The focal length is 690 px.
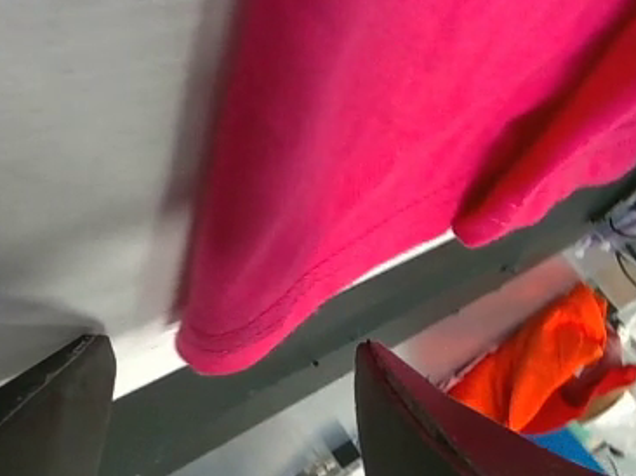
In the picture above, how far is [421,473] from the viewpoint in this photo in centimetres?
8.5

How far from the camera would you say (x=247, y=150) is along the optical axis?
0.110m

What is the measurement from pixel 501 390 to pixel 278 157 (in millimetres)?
823

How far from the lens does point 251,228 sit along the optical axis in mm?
123

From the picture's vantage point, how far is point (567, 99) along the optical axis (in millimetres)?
187

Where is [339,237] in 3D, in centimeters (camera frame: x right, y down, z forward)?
(0.5, 0.0, 16.2)

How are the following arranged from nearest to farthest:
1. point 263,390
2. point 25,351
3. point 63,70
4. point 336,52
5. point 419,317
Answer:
point 63,70 → point 336,52 → point 25,351 → point 263,390 → point 419,317

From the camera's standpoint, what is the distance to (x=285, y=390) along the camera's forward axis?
31.2 cm

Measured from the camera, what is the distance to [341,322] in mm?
276

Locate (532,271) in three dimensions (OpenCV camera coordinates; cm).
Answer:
(15.4, 2.5, 51.0)

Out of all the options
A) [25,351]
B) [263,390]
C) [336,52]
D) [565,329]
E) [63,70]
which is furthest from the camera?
[565,329]

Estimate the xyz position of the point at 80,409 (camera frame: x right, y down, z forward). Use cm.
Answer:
(-4.3, 3.1, 12.0)

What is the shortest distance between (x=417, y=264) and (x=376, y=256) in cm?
8.9

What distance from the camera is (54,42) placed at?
0.073m

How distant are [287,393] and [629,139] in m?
0.180

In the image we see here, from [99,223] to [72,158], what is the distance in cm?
1.9

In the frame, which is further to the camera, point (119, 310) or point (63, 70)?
point (119, 310)

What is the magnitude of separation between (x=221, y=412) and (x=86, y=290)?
162mm

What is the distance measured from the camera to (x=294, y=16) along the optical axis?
0.302 feet

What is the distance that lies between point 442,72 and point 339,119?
0.092 feet

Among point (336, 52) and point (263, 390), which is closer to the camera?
point (336, 52)

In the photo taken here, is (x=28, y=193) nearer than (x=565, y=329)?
Yes

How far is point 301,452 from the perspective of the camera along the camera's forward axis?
0.597 m
